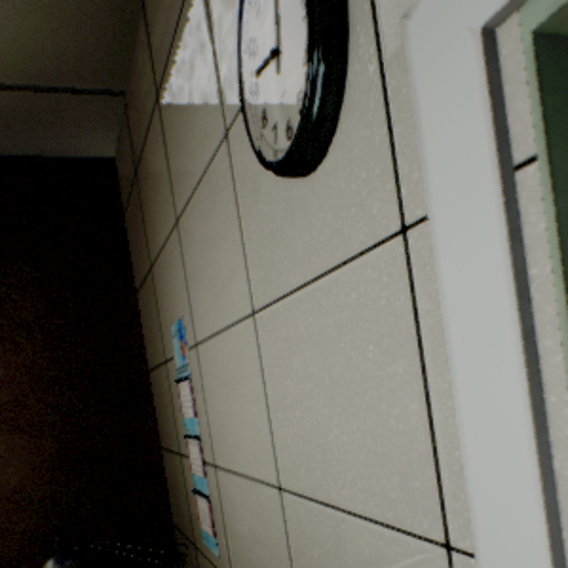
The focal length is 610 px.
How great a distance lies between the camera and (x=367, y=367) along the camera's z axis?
1.08m

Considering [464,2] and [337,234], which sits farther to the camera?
[337,234]

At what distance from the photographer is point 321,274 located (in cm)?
124

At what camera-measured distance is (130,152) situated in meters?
3.48

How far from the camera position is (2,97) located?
3.25 m

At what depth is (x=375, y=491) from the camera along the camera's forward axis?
3.53 feet

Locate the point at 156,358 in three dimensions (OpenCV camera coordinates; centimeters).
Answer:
(-71, 44, 349)

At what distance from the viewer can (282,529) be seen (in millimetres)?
1625

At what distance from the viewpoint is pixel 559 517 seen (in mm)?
642

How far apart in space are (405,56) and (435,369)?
440 millimetres

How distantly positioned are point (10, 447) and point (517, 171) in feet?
11.5

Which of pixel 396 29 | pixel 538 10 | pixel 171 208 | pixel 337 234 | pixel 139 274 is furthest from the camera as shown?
pixel 139 274

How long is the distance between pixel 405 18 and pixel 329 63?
213 millimetres

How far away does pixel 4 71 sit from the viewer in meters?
3.04

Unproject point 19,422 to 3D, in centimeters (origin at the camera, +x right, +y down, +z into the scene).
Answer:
(-151, 82, 356)

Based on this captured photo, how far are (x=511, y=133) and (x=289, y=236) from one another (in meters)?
0.72

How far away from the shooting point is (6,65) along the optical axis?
299cm

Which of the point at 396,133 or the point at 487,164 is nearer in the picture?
the point at 487,164

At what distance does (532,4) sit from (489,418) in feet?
1.49

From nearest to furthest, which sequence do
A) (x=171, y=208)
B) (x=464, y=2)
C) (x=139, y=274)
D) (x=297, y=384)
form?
(x=464, y=2), (x=297, y=384), (x=171, y=208), (x=139, y=274)

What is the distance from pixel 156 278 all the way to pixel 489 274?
258 centimetres

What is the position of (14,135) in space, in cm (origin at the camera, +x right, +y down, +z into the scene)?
(-143, -75, 364)

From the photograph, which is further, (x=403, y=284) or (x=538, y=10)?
(x=403, y=284)
